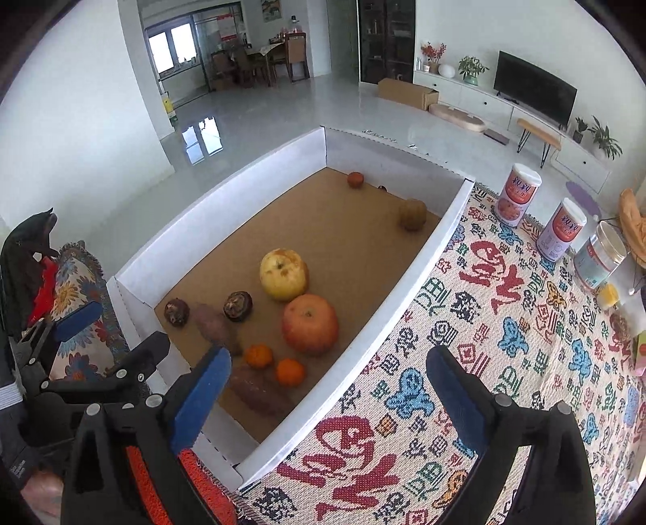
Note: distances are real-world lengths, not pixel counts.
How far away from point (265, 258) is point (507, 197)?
44.2 cm

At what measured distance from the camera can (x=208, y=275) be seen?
0.369m

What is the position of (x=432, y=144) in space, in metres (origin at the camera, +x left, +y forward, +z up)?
(-0.832, 1.619, 1.043)

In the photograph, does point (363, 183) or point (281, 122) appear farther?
point (281, 122)

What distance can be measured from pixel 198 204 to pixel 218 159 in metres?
1.728

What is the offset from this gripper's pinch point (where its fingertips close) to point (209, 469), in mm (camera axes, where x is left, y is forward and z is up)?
(97, 12, -121)

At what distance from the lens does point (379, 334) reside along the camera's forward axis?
0.203m

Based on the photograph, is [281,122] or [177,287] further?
[281,122]

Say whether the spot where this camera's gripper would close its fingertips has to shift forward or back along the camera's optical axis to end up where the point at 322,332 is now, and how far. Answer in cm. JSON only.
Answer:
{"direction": "forward", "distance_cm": 13.0}

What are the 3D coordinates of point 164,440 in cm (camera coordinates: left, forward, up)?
(4.7, 4.9, -4.7)

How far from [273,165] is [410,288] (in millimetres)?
319

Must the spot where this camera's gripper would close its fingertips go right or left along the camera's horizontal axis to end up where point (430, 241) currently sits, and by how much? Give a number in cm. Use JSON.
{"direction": "right", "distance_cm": 11.2}

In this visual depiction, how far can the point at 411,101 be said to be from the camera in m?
2.029

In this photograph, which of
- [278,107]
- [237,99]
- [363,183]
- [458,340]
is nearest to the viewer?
[458,340]

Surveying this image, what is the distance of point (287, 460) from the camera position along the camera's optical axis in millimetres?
225

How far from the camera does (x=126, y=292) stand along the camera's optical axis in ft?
0.874

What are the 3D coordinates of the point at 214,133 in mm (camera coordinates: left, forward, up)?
(1144, 2046, 1484)

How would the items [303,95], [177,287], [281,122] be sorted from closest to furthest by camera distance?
[177,287] → [281,122] → [303,95]

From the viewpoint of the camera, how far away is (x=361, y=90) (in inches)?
98.39

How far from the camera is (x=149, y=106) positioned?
175.5 centimetres

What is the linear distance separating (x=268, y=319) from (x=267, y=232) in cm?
16.1

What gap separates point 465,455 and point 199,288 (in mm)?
441

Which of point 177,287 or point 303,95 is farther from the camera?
point 303,95

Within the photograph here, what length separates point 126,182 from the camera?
1303 millimetres

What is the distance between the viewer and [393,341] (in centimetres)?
29.8

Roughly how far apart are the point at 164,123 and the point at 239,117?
968mm

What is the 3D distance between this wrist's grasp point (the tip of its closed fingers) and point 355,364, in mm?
73
